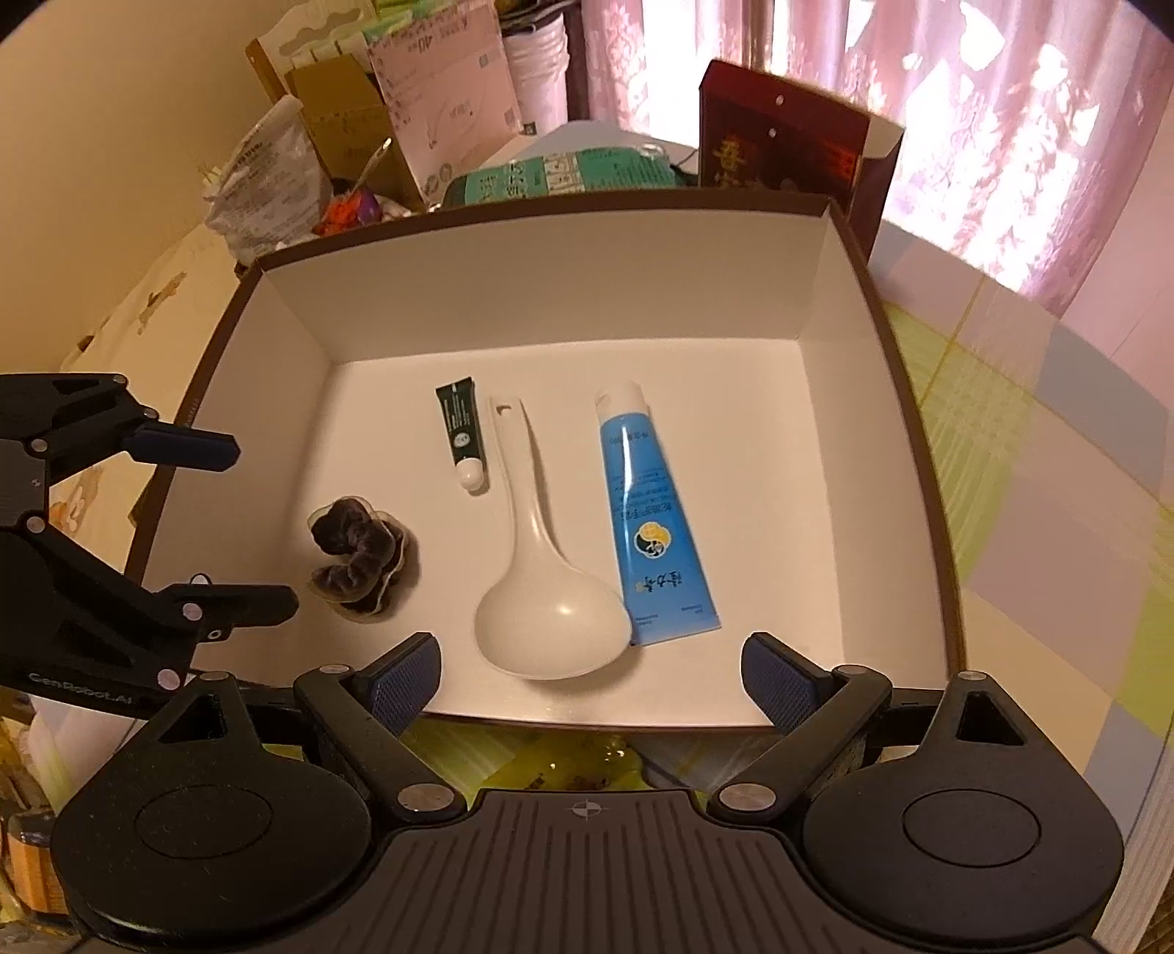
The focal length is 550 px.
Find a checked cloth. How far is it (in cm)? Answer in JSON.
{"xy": [1028, 514], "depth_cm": 25.7}
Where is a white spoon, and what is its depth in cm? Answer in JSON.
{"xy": [544, 580], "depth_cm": 28.0}
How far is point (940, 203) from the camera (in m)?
0.959
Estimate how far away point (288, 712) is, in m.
0.078
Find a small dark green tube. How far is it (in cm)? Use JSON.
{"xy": [457, 424], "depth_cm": 32.1}
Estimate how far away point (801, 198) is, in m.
0.228
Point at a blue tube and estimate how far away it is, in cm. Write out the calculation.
Position in the image: (646, 514)
Opposite edges: (622, 384), (677, 638)
Size in the image = √((677 − 622)² + (638 − 384)²) = 260 px
Physical size ≈ 14.0 cm
Depth = focal length × physical size ÷ size in the image = 550 × 14.0 ÷ 260 = 29.6 cm
